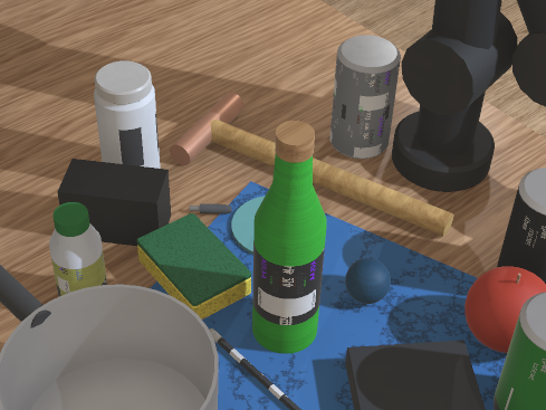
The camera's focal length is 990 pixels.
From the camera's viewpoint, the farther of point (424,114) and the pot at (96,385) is point (424,114).
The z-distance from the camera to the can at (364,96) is 102.6 centimeters.
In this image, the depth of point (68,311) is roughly 81.7 centimeters.
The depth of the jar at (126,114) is 97.1 centimeters.
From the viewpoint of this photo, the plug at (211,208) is 101.1 centimeters away.
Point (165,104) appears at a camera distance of 115.1 centimeters.
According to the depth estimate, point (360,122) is 105.0 centimeters from the camera.
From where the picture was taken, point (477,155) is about 104.4 centimeters away.
